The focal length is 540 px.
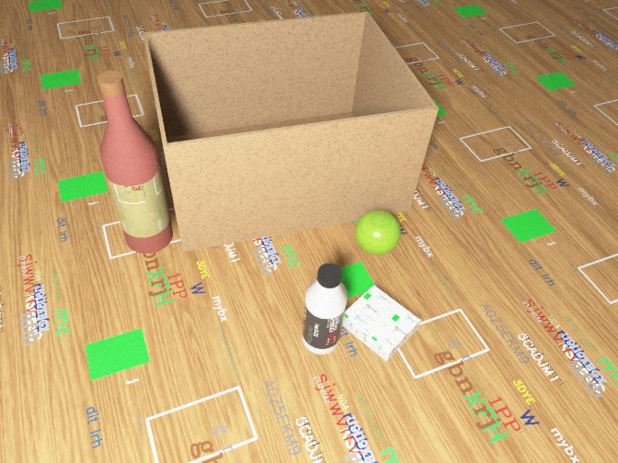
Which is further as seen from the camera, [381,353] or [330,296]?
[381,353]

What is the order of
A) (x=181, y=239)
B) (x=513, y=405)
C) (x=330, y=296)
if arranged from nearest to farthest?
(x=330, y=296)
(x=513, y=405)
(x=181, y=239)

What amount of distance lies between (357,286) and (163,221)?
1.048 feet

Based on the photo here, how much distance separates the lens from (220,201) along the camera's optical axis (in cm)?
81.5

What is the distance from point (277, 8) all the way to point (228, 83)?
53.2cm

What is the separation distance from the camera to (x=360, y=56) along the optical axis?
1041mm

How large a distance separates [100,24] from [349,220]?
2.823 feet

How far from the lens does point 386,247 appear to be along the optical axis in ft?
2.805

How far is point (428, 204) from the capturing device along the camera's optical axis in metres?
0.979

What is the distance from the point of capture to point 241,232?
881mm

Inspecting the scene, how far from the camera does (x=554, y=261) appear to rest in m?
0.907

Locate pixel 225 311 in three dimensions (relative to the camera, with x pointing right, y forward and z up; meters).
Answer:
(-0.124, 0.805, -0.120)

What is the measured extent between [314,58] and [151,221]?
44.9cm

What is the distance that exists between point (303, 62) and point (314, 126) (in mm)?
315

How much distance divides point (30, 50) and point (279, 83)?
24.72 inches

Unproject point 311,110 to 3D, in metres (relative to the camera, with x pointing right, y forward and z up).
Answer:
(0.004, 1.112, 0.248)

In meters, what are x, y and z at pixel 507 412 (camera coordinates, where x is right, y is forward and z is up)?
(0.265, 0.728, -0.242)

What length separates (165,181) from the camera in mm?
980

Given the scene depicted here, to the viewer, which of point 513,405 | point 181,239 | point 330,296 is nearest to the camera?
point 330,296

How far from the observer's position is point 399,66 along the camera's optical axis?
88.8cm

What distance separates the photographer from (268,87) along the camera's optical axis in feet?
3.417

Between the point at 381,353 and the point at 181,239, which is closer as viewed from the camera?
the point at 381,353
